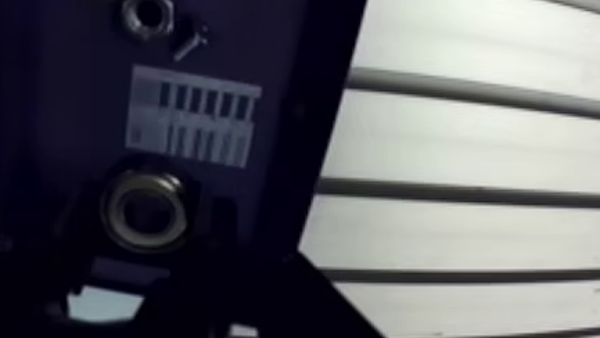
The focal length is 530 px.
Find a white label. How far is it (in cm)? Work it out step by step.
Location: (190, 111)
Edge pixels: (129, 106), (252, 127)
Span in the image = sqrt((252 - 129)^2 + (127 - 106)^2) = 125 px
Real span ≈ 4.9 cm
Distance = focal length * real span / span in the image = 530 * 4.9 / 125 = 20.8 cm
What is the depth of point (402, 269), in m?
0.251
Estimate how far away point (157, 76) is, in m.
0.201
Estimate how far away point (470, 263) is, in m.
0.250
